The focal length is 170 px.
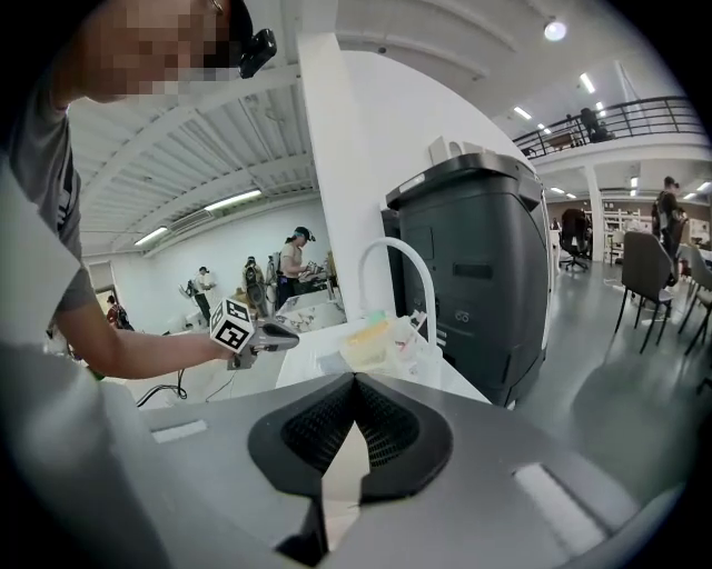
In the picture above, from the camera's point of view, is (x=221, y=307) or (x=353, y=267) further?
(x=353, y=267)

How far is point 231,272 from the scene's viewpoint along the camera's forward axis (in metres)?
3.607

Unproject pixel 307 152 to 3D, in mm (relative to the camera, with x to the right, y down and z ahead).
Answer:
(-809, -2217, 2246)

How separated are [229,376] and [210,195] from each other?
3.213m

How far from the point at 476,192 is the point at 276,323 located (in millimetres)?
644

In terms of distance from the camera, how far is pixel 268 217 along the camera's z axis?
3.526 metres

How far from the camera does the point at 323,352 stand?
23.98 inches

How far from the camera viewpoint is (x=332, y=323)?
1.121 metres

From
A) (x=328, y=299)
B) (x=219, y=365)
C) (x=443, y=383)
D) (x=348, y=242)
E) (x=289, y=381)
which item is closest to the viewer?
(x=443, y=383)

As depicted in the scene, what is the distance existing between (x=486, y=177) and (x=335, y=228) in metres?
0.581

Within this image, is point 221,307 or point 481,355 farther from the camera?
point 481,355

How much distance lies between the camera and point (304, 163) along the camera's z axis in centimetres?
248.5

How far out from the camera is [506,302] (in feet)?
1.267

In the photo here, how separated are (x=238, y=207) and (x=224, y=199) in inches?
33.64

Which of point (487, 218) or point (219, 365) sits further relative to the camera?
point (219, 365)

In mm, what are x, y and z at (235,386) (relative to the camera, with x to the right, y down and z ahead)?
(-1374, 1103, 1493)

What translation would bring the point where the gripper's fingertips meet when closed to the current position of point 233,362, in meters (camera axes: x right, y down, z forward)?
(-0.274, 0.116, 0.206)

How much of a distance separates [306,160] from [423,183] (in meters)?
2.986

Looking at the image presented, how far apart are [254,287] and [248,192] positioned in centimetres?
191.7

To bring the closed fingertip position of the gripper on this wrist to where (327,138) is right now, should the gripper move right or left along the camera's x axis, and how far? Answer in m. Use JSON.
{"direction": "left", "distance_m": 0.127}

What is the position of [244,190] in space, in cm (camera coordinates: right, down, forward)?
(-220.8, -191.8, 265.1)

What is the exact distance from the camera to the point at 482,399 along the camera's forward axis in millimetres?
257

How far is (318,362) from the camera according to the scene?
56.1 centimetres

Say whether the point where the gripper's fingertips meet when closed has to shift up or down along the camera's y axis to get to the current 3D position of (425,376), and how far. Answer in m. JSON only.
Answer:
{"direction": "down", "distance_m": 0.139}

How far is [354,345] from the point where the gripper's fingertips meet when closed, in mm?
464

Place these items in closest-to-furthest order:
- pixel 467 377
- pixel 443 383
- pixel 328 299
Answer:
pixel 443 383
pixel 467 377
pixel 328 299

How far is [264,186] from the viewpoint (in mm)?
2859
